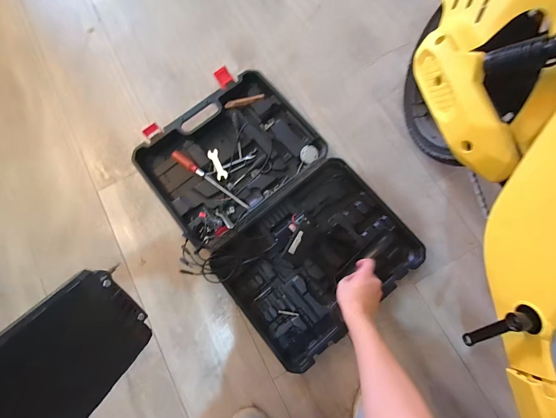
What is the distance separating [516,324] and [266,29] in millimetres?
908

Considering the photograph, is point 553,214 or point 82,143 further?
point 82,143

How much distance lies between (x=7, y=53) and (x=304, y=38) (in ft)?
2.897

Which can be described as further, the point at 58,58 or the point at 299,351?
the point at 58,58

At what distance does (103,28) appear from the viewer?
82.2 cm

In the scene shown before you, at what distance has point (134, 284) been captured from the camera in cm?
66.0

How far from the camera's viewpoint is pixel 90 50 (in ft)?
2.645

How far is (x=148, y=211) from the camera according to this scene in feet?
2.311

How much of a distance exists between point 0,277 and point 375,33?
1.204 metres

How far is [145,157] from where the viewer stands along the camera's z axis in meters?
0.707

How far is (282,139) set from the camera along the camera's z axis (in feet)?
2.369

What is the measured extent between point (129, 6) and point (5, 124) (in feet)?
1.636

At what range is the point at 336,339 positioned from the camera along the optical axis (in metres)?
0.596

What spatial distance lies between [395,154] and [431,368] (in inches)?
20.70

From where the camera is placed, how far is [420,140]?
0.694m

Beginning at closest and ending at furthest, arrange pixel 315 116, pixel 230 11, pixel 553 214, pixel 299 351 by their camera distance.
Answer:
pixel 553 214 → pixel 299 351 → pixel 315 116 → pixel 230 11

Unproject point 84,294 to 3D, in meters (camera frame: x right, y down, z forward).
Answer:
(-0.134, 0.059, 0.188)

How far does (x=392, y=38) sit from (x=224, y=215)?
71.2cm

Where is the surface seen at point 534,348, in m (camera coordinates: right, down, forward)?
(0.366, 0.200, 0.391)

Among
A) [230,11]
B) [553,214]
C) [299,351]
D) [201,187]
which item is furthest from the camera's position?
[230,11]

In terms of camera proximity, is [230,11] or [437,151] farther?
[230,11]

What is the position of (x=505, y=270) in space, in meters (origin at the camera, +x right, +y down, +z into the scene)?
(0.356, 0.095, 0.426)

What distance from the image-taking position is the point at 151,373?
0.620 meters
